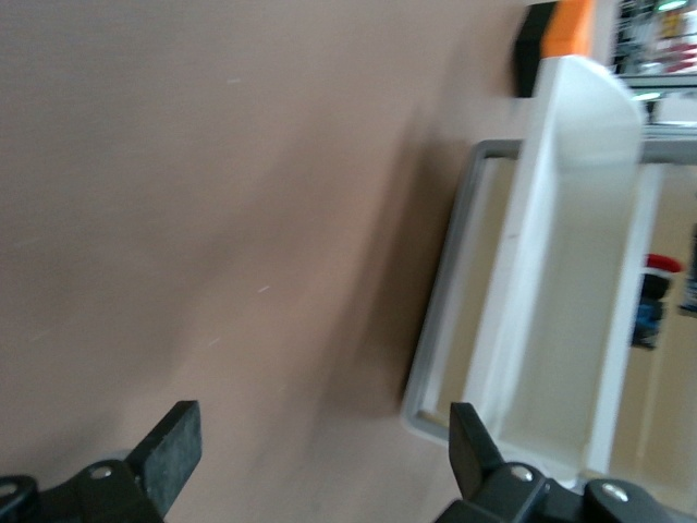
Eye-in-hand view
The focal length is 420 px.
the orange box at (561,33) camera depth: 44.1 cm
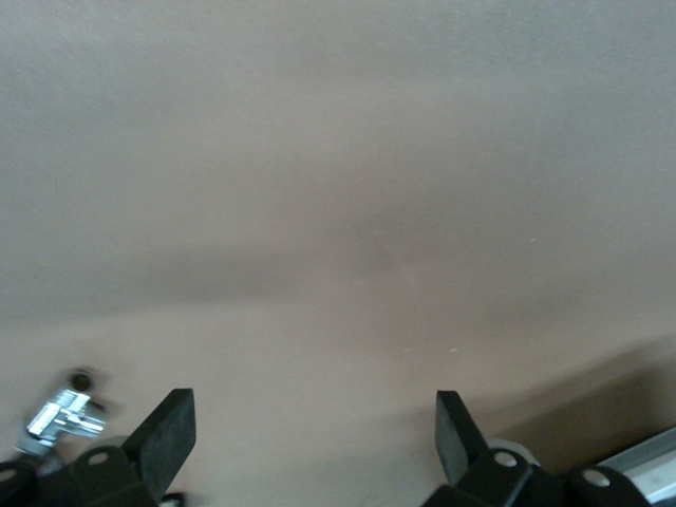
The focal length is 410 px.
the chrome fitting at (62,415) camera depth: 25.2 cm
